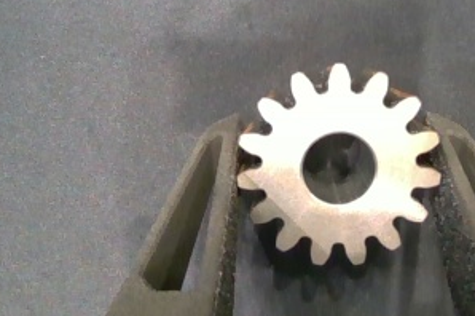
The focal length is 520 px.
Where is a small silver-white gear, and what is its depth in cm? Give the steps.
Position in the image: (333, 114)
Edges: (338, 64), (338, 243)
Size in the image = 243 - 64 = 179 px
Actual size: about 3.8 cm
Depth = focal length * actual size / size in the image = 520 * 3.8 / 179 = 11.0 cm
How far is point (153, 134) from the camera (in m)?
0.131
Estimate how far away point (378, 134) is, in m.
0.109
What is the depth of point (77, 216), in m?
0.135
